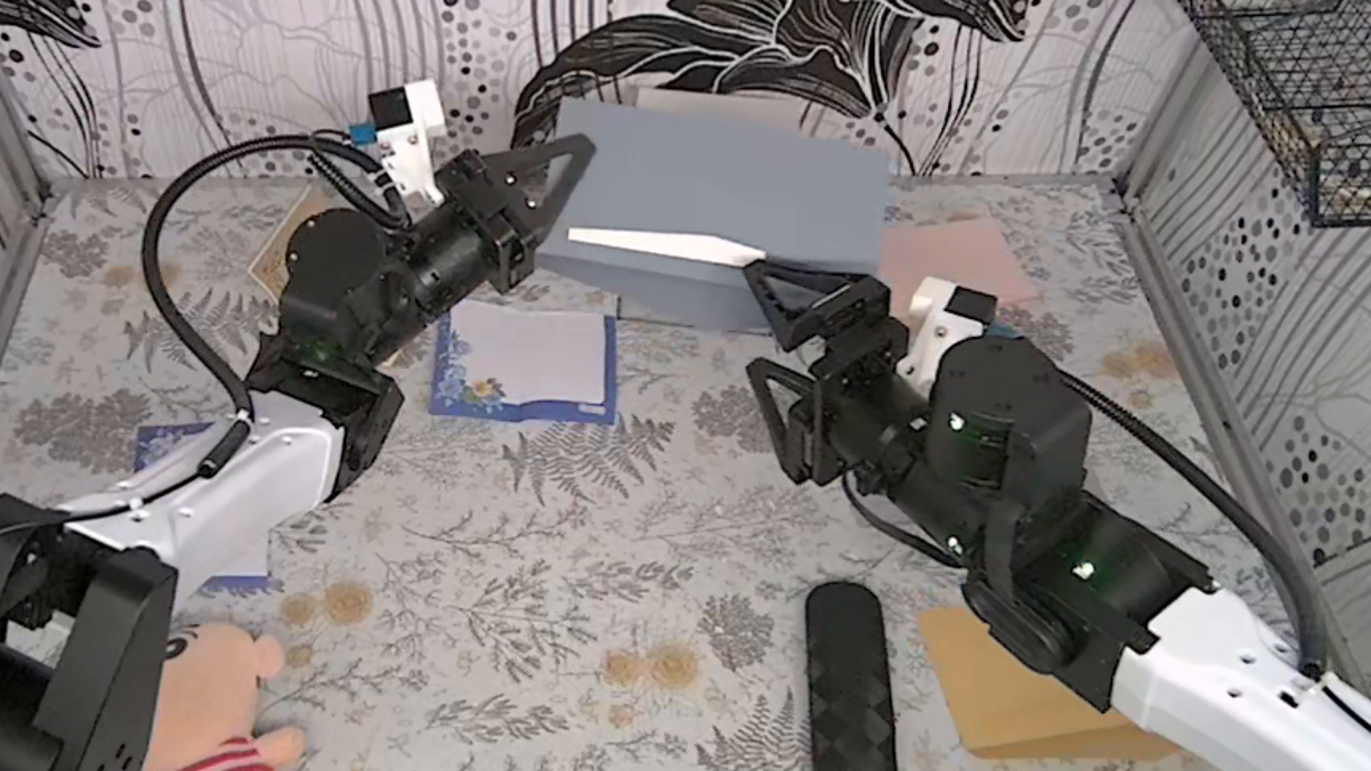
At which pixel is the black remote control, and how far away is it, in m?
(845, 618), 0.907 m
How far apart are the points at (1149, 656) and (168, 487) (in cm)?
45.2
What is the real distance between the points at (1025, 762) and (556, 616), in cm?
36.0
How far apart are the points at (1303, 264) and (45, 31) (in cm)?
116.8
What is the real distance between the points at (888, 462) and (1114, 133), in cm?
78.3
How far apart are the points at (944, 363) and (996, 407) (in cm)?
3.4
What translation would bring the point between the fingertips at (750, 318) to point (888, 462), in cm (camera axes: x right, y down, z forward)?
5.2, 7.5, -11.4
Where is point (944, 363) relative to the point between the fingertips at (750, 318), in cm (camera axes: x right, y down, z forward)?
6.0, 1.8, -17.5
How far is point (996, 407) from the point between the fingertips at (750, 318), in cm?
21.6
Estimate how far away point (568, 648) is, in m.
0.913
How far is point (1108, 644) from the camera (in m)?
0.526
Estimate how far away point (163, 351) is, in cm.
110.0
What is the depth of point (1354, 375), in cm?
96.0
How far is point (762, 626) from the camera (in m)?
0.926
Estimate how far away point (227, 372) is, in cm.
65.8
